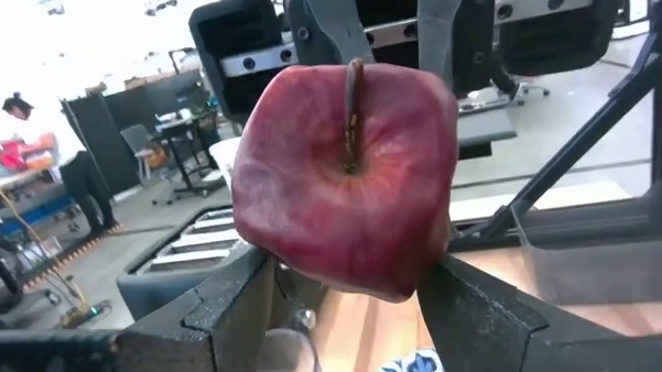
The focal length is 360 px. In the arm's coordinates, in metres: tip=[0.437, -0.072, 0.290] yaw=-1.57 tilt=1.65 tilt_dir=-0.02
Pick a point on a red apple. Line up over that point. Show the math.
Red apple: at (342, 175)
Going straight down, the gripper lands at: (345, 258)
Error right in the image ≈ 0.005 m
Error up in the image ≈ -0.014 m, after correcting for the viewing angle (in raw pixels, the point is above the landing spot)
Image right, in the arm's axes = (cos(yaw), sin(yaw)) = (cos(-1.57), sin(-1.57)) = (0.001, -1.000)
Image up, in the arm's axes = (-sin(yaw), cos(yaw)) = (1.000, 0.001)
Move = error right · image right + error up · image up = 0.005 · (0.001, -1.000) + (-0.014) · (1.000, 0.001) = (-0.014, -0.005) m
Target = tip + move = (0.437, -0.072) + (-0.014, -0.005) = (0.423, -0.077) m
Distance to move = √((-0.014)² + (-0.005)²) = 0.015 m
Lined up already (within 0.02 m)? 0.015 < 0.02, so yes
